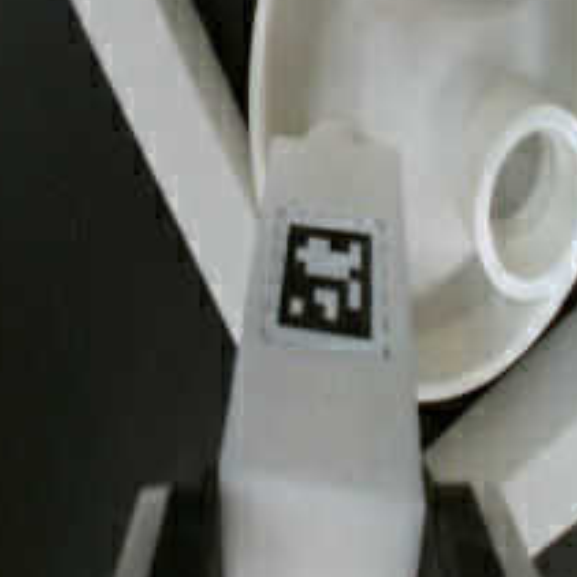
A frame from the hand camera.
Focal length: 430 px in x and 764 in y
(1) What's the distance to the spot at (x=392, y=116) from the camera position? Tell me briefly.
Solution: 144 millimeters.
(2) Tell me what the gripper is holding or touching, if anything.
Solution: It appears to be holding a white rectangular bar with a black-and-white square marker on it.
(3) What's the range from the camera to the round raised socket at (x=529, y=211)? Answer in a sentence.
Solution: It's roughly 145 millimeters from the lens.
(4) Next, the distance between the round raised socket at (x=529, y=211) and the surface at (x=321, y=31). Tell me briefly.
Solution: Best guess: 77 millimeters.
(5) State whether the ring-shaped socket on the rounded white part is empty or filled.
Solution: Empty
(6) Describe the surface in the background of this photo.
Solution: The background is a plain, dark, nearly black surface.
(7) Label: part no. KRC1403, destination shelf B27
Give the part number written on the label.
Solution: KRC1403
